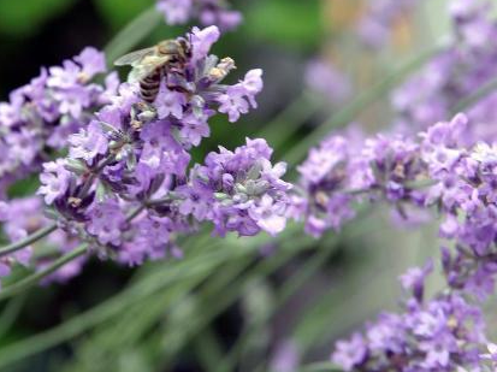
What does the bee measure lengthwise in millimetres? No need to be exact. Just the number.
Answer:
13
